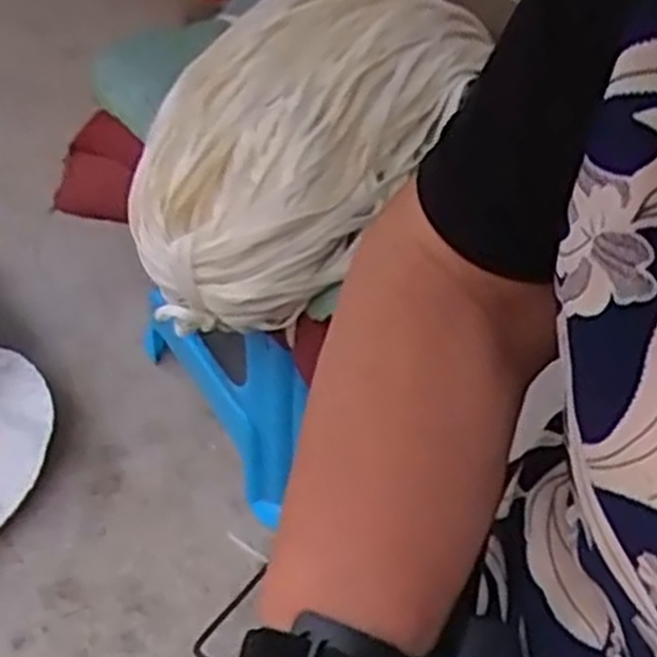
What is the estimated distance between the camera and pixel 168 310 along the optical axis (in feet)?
2.11

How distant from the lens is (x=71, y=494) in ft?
2.91

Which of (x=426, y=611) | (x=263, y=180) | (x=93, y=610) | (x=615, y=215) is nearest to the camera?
(x=615, y=215)

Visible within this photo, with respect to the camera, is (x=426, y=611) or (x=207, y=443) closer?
(x=426, y=611)

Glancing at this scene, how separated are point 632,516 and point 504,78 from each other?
5.78 inches

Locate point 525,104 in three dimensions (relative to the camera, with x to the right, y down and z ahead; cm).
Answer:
(6.3, -7.1, 29.9)

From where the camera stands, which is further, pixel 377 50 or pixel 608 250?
pixel 377 50

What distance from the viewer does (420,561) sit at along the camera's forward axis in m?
0.31

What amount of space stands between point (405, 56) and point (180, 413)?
43.6 centimetres

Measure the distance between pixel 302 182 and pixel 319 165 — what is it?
0.060 ft

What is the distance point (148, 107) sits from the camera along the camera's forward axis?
29.90 inches

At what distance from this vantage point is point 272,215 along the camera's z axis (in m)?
0.60

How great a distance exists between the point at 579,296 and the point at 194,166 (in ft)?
1.39

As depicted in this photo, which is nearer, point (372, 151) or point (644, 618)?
point (644, 618)

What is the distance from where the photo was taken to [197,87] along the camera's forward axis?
68.1 centimetres

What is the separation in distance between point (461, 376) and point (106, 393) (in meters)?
0.69

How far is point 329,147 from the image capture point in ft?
2.05

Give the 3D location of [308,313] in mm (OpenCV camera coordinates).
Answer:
(-14, -10, 631)

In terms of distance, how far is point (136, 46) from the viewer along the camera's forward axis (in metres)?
0.81

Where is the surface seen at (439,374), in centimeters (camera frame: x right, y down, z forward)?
(3.8, 1.6, 31.7)

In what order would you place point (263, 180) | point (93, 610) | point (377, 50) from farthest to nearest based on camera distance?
point (93, 610) > point (377, 50) > point (263, 180)

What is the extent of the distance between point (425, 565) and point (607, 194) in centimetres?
14.4

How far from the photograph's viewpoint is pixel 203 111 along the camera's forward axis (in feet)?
2.19
